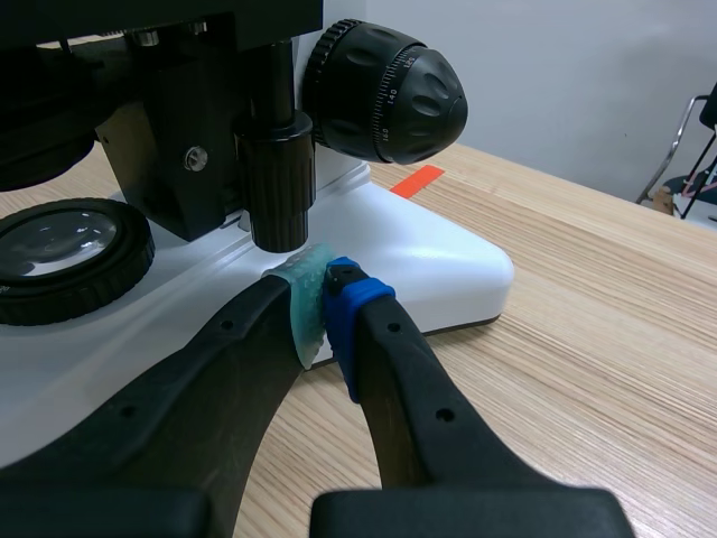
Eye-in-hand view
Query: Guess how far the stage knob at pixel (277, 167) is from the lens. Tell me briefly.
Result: The camera sees the stage knob at pixel (277, 167) at a depth of 140 mm.
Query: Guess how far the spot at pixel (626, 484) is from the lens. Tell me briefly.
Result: The camera sees the spot at pixel (626, 484) at a depth of 190 mm.
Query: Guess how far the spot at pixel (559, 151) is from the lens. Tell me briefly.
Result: The camera sees the spot at pixel (559, 151) at a depth of 1198 mm.
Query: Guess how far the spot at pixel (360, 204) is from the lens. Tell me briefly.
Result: The camera sees the spot at pixel (360, 204) at a depth of 239 mm.
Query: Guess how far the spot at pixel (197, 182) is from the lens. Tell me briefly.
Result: The camera sees the spot at pixel (197, 182) at a depth of 172 mm.
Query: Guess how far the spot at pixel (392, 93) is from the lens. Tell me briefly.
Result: The camera sees the spot at pixel (392, 93) at a depth of 164 mm.
